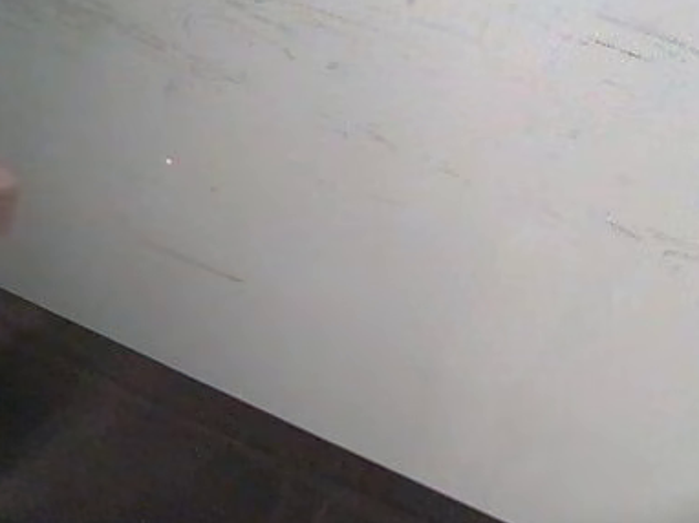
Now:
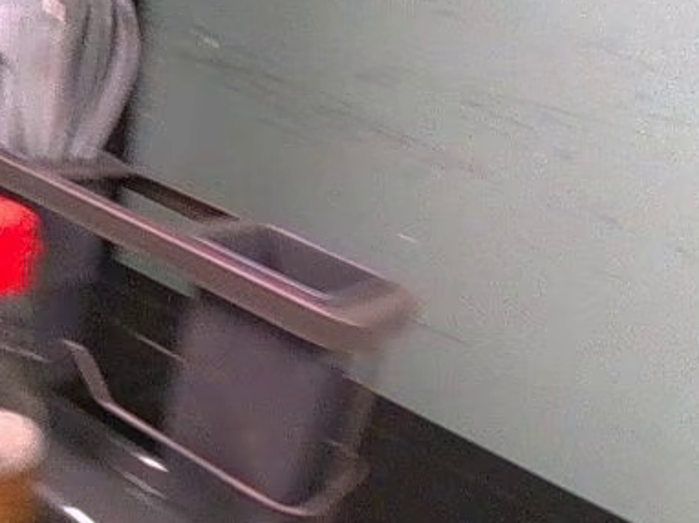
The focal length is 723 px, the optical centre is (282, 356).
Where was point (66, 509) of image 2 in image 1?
out of view
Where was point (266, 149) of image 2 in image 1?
[1, 54]
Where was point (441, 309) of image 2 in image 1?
[213, 243]
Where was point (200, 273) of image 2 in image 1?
out of view
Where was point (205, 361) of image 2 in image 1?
out of view
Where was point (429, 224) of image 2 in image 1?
[193, 145]
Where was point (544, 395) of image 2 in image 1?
[324, 335]
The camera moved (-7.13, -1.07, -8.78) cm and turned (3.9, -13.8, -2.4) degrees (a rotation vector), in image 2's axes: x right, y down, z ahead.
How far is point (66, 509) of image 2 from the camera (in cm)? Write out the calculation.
In image 1: out of view, so can't triangulate
Depth ≈ 33.6 cm
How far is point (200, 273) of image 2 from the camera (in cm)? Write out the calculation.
In image 1: out of view, so can't triangulate
Depth ≈ 26.2 cm
